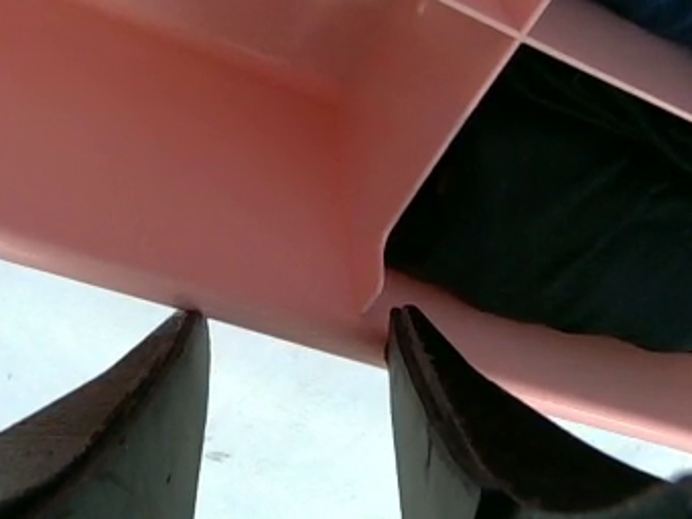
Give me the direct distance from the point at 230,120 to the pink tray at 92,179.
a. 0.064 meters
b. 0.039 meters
b. 0.039 meters
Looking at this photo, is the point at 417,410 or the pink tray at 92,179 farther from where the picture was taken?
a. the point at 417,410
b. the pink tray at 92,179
b. the pink tray at 92,179
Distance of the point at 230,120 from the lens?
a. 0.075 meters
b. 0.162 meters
b. 0.162 meters
